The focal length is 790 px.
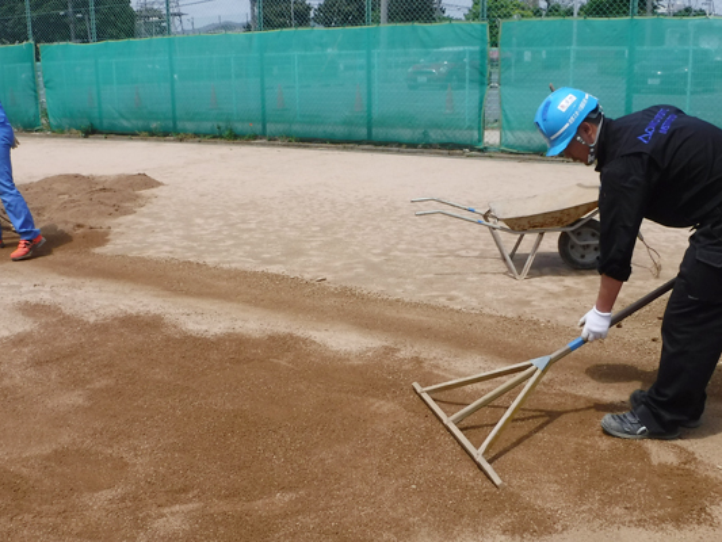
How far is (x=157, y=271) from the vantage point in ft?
22.7

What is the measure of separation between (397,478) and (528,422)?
2.82ft

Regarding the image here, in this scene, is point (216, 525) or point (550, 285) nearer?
point (216, 525)

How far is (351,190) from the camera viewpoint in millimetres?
10871

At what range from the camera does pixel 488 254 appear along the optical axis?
7.43 metres

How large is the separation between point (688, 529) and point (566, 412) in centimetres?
104

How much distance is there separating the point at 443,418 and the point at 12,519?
6.63 feet

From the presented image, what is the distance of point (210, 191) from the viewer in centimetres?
1092

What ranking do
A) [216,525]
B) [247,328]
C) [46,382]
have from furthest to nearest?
[247,328] > [46,382] > [216,525]

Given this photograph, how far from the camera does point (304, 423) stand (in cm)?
401

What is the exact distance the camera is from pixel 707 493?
339 cm

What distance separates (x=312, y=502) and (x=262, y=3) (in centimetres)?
1545

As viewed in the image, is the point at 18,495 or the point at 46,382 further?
the point at 46,382

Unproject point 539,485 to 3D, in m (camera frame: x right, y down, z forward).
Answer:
(0.78, 0.94, 3.48)

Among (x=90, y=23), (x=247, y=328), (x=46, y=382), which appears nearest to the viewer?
(x=46, y=382)

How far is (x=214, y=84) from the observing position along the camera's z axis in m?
17.3

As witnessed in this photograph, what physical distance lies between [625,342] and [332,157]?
9.88 m

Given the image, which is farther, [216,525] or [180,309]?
[180,309]

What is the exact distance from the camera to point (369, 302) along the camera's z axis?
599 cm

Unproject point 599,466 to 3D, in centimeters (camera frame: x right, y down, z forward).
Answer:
(108, 88, 361)

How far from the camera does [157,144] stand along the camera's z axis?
17.3 meters

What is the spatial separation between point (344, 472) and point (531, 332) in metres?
2.15

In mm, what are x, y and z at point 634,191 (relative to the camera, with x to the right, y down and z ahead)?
(1168, -339, 3425)
